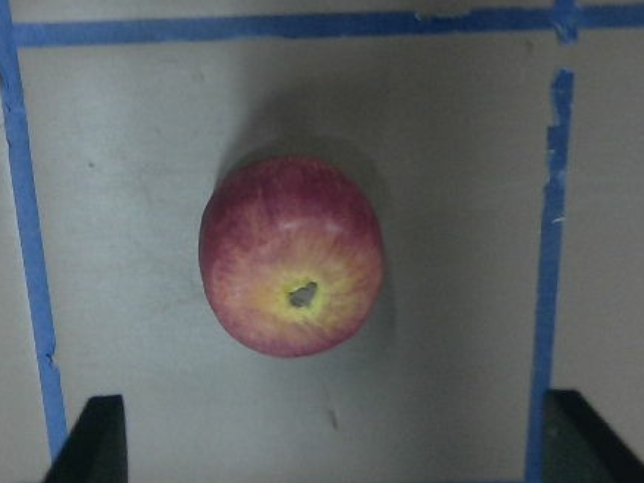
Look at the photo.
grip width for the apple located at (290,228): 7 centimetres
